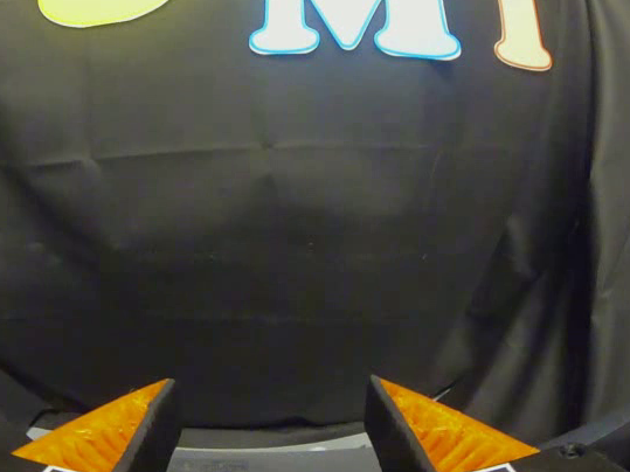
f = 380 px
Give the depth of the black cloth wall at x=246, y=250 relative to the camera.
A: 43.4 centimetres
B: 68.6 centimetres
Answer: B
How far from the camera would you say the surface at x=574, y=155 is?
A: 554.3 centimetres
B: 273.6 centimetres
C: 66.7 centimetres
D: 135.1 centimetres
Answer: C
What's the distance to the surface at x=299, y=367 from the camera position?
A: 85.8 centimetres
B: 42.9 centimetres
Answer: A
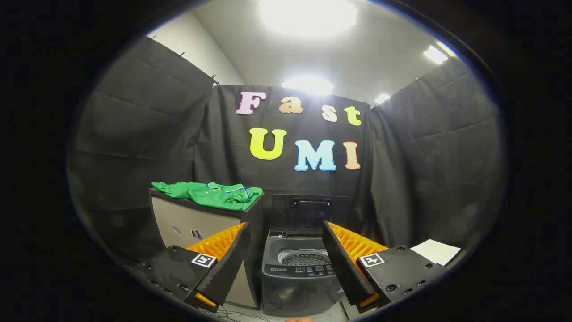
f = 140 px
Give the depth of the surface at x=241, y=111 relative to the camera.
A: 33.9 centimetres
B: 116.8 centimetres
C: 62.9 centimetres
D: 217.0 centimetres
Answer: B
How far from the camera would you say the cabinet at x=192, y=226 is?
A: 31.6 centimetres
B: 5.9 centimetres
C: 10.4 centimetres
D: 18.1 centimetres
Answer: A
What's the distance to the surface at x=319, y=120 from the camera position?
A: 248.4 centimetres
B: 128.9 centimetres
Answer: B
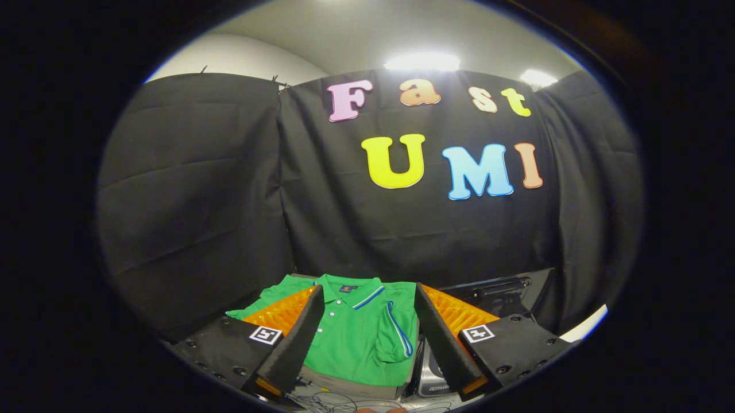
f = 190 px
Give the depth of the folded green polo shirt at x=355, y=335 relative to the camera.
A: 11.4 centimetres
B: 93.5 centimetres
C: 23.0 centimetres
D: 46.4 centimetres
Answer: C
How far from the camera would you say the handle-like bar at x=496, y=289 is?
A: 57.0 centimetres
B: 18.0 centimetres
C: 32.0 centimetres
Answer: C
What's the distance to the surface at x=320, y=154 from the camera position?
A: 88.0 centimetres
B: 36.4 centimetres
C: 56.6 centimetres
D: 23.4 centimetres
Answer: A
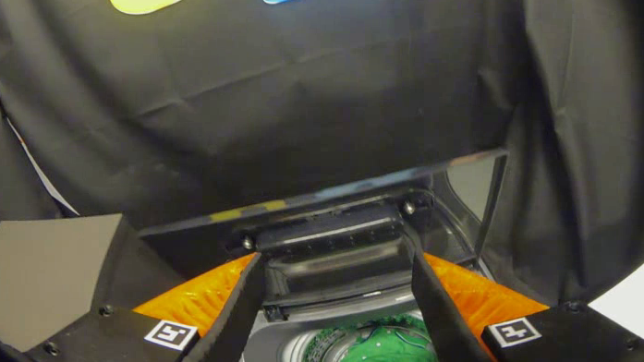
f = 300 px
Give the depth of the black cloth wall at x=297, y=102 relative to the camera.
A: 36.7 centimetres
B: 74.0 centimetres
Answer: B
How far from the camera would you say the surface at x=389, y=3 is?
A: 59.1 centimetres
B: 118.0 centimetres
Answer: A
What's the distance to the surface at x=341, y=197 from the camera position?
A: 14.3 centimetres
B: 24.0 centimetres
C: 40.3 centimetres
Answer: B
